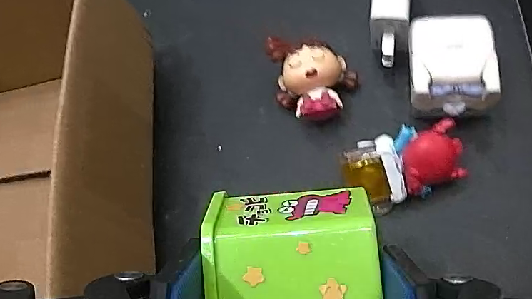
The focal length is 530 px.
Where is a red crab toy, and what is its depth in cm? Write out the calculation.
Position in the image: (412, 165)
Opposite edges: (403, 167), (462, 145)
Span in pixels = √((462 - 403)² + (167 - 145)²) = 63 px
Actual span ≈ 3.0 cm
Distance from the camera = focal length × actual span / span in pixels = 530 × 3.0 / 63 = 25.2 cm
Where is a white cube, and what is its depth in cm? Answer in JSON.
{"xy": [455, 66], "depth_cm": 23.4}
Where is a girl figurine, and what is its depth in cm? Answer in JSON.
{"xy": [312, 76], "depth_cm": 26.3}
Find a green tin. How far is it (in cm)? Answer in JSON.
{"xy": [294, 276], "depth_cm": 12.6}
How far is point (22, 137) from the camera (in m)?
0.300
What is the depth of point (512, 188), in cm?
24.7
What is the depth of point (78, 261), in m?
0.188
